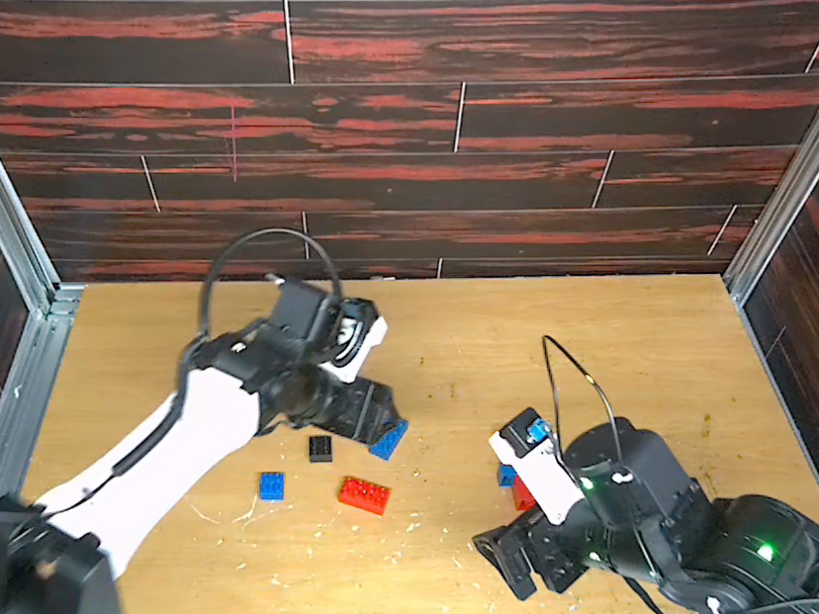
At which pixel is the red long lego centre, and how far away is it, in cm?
(356, 492), 96.7 cm
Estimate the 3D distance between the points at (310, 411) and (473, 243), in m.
0.582
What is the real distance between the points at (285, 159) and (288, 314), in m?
0.451
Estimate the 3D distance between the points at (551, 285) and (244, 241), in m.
0.669
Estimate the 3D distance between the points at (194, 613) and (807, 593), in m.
0.679
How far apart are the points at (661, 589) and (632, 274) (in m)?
0.868
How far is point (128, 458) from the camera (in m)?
0.508
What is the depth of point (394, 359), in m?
1.134
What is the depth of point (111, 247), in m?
1.192
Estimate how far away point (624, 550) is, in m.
0.544
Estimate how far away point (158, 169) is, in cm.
106.8
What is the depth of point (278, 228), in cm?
115.6
